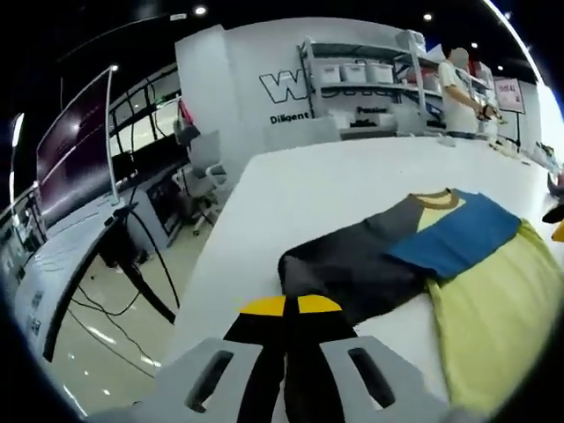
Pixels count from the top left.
**Question:** Which is closer to where the photo was taken from, point (204, 81) or point (435, 207)? Return JSON.
**Answer:** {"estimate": "point (435, 207)"}

**Question:** the depth at point (195, 286) in cm? Return JSON.
**Answer:** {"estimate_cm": 22.1}

**Question:** Under 30 cm from the camera, point (272, 280)? Return JSON.
**Answer:** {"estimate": true}

**Question:** Who is nearer to the camera, point (257, 69) or point (196, 257)? Return JSON.
**Answer:** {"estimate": "point (196, 257)"}

**Question:** Point (281, 204) is how far from the camera in cm? Return JSON.
**Answer:** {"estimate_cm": 39.5}

**Question:** Point (196, 257) and point (281, 204): distance in cm? Return JSON.
**Answer:** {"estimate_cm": 144.3}

